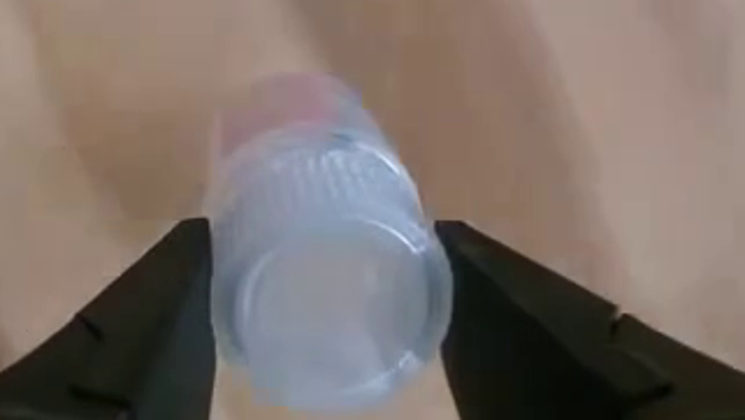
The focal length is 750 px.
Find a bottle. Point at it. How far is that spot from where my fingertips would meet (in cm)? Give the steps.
Where the fingertips would meet: at (336, 248), depth ~ 10.9 cm
Bottle: at (330, 291), depth ~ 8.9 cm
Ahead = object depth - fingertip depth = 8.9 - 10.9 = -2.0 cm
Right of the fingertips ~ -0.3 cm
Down from the fingertips ~ 0.2 cm
Total distance = sqrt(ahead**2 + right**2 + down**2) = sqrt((-2.0)**2 + (-0.3)**2 + 0.2**2) = 2.0 cm
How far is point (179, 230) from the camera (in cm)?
10.1
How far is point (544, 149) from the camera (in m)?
0.17
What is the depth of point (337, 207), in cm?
8.7
